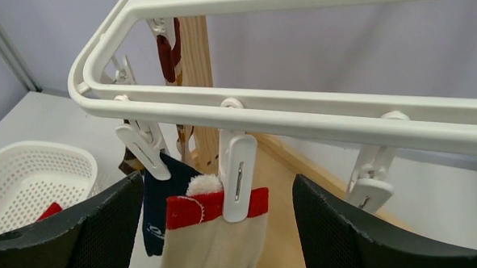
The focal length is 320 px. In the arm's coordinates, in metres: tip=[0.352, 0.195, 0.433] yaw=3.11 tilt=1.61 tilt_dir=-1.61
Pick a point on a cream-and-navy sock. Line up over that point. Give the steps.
Cream-and-navy sock: pixel (206, 257)
Going straight down, the gripper lands at: (217, 185)
Error right in the picture ≈ -0.008 m
Error up in the picture ≈ -0.023 m
Picture right, in the arm's axes = (cos(yaw), sin(yaw)) = (cos(3.11), sin(3.11)) = (-1.000, 0.032)
Picture up, in the arm's axes = (-sin(yaw), cos(yaw)) = (-0.032, -1.000)
Move = error right * picture right + error up * picture up = -0.008 * (-1.000, 0.032) + (-0.023) * (-0.032, -1.000) = (0.009, 0.023) m
Target = tip + move = (0.352, 0.195) + (0.009, 0.023) = (0.361, 0.218) m
Length of the move = sqrt(0.009^2 + 0.023^2) = 0.025 m
Lined up before moving (within 0.02 m)? 0.025 >= 0.02, so no
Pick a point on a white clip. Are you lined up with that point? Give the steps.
White clip: pixel (236, 177)
Going straight down, the gripper lands at: (217, 185)
Error right in the picture ≈ 0.009 m
Error up in the picture ≈ 0.001 m
Picture right, in the arm's axes = (cos(yaw), sin(yaw)) = (cos(3.11), sin(3.11)) = (-1.000, 0.032)
Picture up, in the arm's axes = (-sin(yaw), cos(yaw)) = (-0.032, -1.000)
Move = error right * picture right + error up * picture up = 0.009 * (-1.000, 0.032) + 0.001 * (-0.032, -1.000) = (-0.009, -0.001) m
Target = tip + move = (0.352, 0.195) + (-0.009, -0.001) = (0.343, 0.194) m
Length of the move = sqrt((-0.009)^2 + (-0.001)^2) = 0.009 m
Lined up (within 0.02 m)? 0.009 < 0.02, so yes
